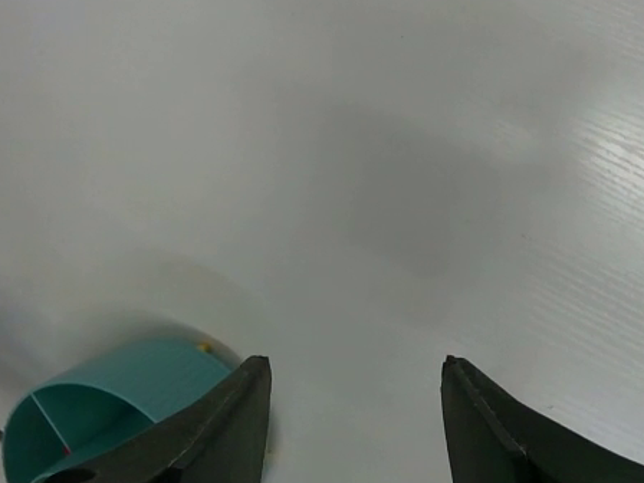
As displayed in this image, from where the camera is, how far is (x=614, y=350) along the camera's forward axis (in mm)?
295

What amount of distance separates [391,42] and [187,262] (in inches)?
7.51

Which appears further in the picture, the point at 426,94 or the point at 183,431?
the point at 426,94

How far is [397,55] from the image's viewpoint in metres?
0.31

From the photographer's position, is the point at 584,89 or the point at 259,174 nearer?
the point at 584,89

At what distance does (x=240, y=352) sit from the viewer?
1.262ft

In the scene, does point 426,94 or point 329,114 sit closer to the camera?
point 426,94

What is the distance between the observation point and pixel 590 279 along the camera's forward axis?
0.962ft

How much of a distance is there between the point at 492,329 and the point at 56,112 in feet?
1.04

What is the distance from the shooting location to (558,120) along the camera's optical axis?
285 mm

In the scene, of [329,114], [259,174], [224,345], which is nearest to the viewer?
[329,114]

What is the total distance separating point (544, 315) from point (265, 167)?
18.5 cm

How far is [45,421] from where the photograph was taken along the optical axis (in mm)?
367

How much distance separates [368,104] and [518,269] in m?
0.12

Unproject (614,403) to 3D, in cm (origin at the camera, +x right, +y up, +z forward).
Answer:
(16.5, -9.1, 30.0)

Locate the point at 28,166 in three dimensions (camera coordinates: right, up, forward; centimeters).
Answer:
(-20.6, 5.2, 41.8)

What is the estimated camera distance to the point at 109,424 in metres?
0.35

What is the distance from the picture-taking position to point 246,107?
0.35 metres

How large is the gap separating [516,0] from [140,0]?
0.22m

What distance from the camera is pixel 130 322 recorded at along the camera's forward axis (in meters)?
0.41

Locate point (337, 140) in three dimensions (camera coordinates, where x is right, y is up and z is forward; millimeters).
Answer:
(9, 58, 330)

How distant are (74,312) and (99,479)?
0.39m

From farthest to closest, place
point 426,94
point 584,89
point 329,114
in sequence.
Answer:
point 329,114, point 426,94, point 584,89
